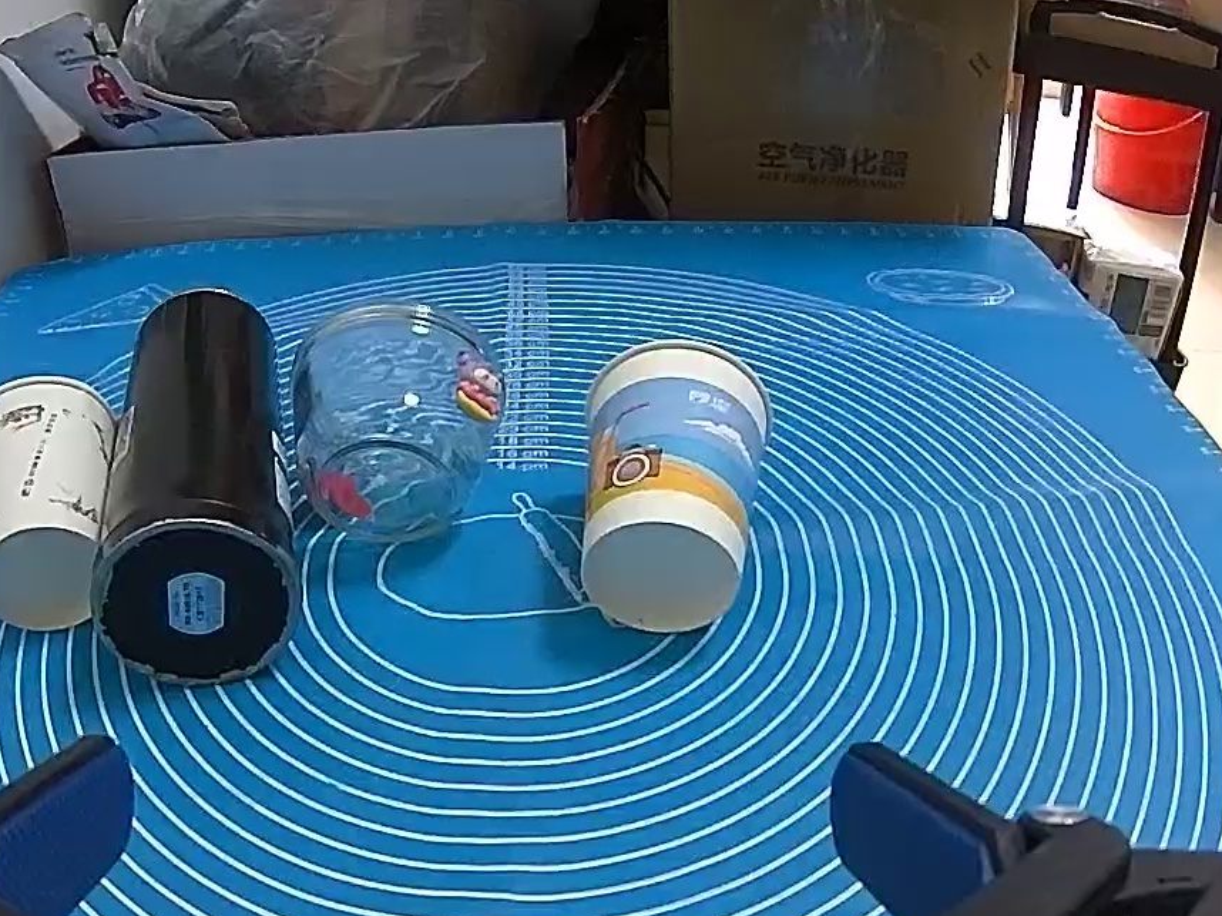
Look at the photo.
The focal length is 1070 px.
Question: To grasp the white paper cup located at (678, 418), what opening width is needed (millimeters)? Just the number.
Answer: 54

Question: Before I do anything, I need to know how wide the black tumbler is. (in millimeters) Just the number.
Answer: 60

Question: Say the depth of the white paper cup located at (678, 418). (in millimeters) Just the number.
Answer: 348

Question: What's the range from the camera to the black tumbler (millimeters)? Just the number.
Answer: 321

